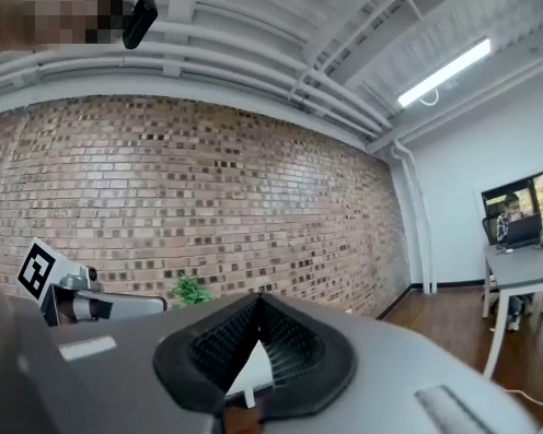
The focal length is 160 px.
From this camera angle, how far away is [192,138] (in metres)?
1.06

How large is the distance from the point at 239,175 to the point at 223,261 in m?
0.63

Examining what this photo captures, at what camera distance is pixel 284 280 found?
118.8 centimetres

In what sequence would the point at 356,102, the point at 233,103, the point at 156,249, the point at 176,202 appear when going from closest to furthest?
the point at 156,249
the point at 176,202
the point at 233,103
the point at 356,102

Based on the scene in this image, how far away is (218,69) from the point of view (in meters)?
1.00

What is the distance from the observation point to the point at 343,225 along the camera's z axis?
5.422ft

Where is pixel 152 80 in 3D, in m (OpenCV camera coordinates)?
(-0.998, -1.177, 0.955)

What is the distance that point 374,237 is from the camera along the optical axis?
1.95 m

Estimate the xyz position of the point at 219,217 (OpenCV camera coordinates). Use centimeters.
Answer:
(-34.1, 0.0, 105.0)

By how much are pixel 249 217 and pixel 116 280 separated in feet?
3.02

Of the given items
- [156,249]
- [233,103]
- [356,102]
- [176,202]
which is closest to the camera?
[156,249]

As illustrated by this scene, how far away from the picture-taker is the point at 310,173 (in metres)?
1.57

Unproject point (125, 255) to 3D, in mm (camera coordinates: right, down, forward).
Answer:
(-813, 221, 719)

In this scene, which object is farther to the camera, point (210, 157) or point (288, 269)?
point (288, 269)

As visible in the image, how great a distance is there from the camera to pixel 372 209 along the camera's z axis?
6.775ft

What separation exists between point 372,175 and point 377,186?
7.05 inches

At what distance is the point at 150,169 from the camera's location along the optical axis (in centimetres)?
87.7

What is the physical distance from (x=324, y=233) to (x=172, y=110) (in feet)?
5.42

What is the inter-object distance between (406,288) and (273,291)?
2649mm

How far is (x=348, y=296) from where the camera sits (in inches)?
59.09

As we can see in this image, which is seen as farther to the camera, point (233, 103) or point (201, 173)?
point (233, 103)

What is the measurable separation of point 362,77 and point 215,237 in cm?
210.2

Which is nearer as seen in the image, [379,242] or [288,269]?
[288,269]
